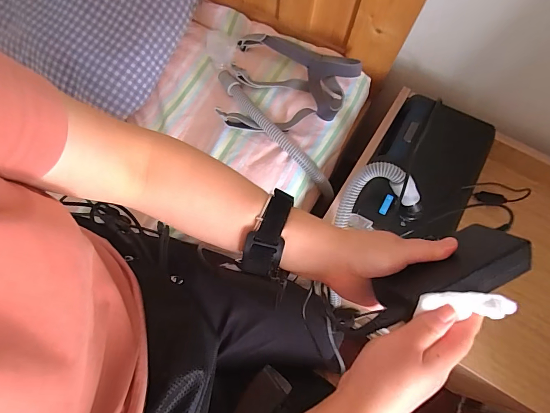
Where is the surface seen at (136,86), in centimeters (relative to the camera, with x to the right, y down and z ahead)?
(-28.5, -24.6, 68.9)

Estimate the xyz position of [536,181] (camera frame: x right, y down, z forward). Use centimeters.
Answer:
(49.4, -4.8, 70.7)

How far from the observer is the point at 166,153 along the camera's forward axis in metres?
0.321

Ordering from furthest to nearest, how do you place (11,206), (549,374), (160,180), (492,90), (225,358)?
(492,90)
(549,374)
(225,358)
(160,180)
(11,206)

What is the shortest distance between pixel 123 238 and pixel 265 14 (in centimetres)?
58.2

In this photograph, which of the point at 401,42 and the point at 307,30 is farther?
the point at 307,30

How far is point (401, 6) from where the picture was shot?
22.70 inches

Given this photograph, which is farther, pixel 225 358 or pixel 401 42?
pixel 401 42

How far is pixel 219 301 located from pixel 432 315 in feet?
0.987

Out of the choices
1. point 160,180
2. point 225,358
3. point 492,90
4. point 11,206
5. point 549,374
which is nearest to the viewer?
point 11,206

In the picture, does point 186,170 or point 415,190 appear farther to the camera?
point 415,190

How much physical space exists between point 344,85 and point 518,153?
1.135ft

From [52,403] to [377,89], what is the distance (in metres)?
0.777

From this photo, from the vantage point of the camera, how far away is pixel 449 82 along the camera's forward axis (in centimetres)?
72.1

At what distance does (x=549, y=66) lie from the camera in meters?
0.613

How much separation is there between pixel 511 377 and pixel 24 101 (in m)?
0.767

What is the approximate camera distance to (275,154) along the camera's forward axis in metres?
0.660

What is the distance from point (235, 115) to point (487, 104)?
0.498 m

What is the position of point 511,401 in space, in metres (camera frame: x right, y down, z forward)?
(0.397, 0.331, 0.626)

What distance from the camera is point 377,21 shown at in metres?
0.628

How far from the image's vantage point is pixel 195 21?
806 mm

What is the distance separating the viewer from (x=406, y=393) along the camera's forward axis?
26.3 centimetres

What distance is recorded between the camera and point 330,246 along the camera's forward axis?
0.325 metres
